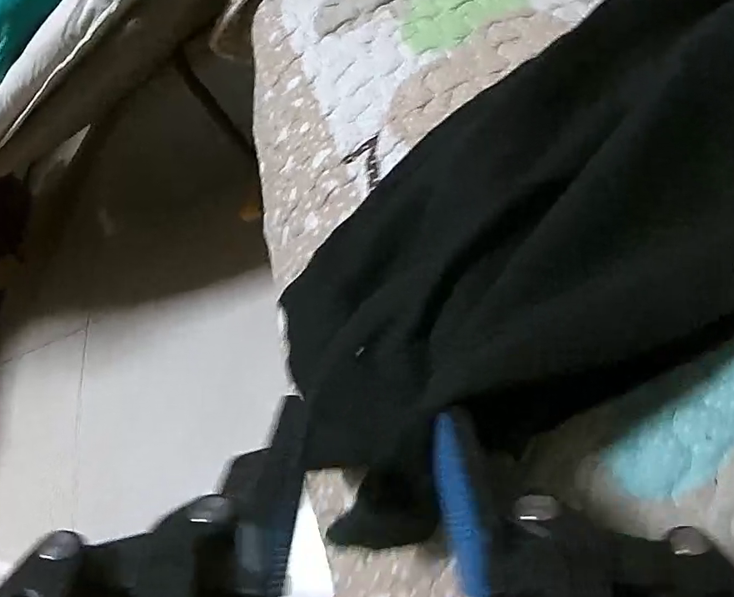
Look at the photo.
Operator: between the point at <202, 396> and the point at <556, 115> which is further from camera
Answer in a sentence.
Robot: The point at <202, 396> is further.
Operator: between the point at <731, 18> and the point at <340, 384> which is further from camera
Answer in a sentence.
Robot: The point at <731, 18> is further.
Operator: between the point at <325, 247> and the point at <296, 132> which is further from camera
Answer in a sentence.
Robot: The point at <296, 132> is further.
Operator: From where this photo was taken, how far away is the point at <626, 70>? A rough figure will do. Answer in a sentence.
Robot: The depth is 20 cm.
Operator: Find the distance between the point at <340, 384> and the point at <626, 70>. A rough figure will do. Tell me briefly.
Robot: Roughly 19 cm in a straight line.
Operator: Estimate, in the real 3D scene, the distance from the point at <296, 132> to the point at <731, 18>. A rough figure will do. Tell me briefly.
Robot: ~27 cm
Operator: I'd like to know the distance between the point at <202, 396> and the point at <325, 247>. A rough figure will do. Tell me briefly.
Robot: About 50 cm.
